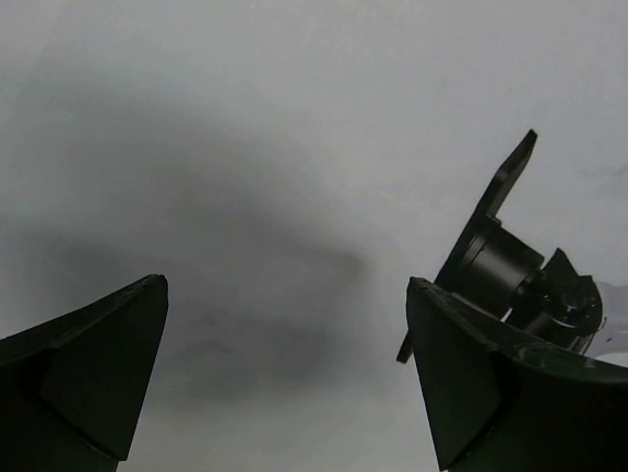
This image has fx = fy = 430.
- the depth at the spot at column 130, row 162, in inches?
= 6.2
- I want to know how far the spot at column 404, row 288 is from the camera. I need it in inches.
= 7.7
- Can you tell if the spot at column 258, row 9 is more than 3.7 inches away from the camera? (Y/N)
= Y
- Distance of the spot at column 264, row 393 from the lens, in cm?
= 19.3
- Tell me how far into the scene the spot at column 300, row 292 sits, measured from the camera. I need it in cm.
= 18.5
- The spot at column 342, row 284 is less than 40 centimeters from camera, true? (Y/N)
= Y
